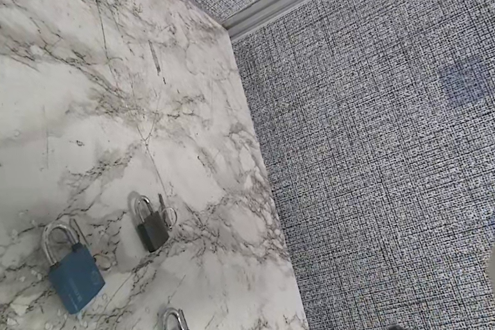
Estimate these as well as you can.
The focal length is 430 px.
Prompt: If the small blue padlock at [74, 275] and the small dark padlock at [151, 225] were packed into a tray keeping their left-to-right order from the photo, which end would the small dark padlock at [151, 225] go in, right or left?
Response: right

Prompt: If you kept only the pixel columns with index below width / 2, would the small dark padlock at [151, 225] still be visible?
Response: yes

